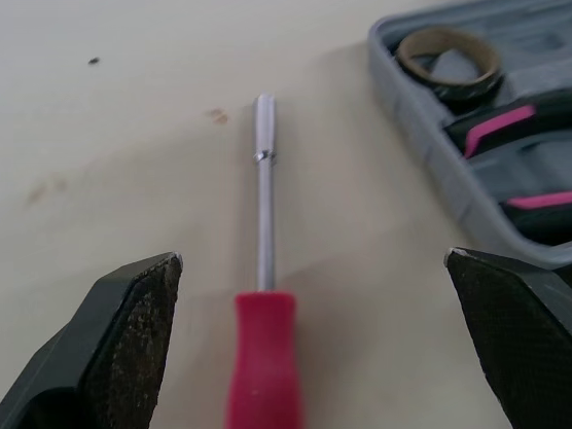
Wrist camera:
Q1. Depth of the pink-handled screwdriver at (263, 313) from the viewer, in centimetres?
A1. It's about 11 centimetres away.

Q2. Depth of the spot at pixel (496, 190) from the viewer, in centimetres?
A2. It's about 14 centimetres away.

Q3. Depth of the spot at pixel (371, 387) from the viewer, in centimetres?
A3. It's about 12 centimetres away.

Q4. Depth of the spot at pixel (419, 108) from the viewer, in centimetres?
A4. It's about 14 centimetres away.

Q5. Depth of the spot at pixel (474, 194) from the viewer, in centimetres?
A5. It's about 12 centimetres away.

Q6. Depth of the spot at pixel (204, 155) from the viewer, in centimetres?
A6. It's about 16 centimetres away.

